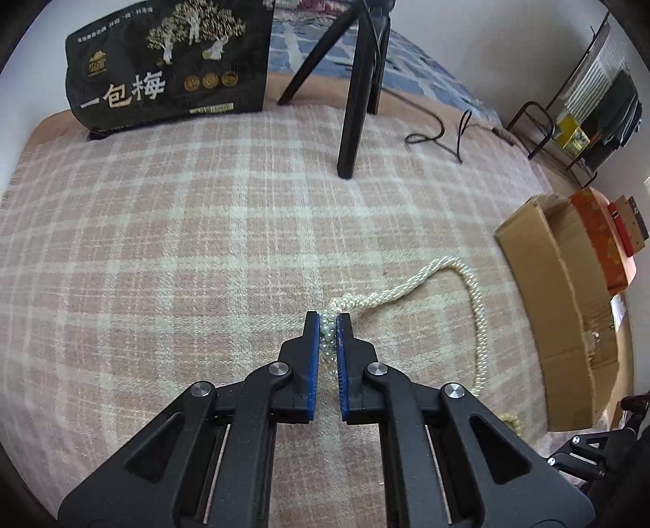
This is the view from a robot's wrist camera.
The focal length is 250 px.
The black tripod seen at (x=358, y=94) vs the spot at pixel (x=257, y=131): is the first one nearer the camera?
yes
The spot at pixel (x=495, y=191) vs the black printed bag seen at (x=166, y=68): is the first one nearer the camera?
no
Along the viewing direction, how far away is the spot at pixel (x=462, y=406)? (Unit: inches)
2.2 in
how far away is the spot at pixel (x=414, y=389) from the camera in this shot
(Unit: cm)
7.1 cm
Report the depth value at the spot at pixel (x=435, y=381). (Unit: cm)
14.7 cm
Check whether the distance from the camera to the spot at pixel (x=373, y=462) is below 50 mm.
no
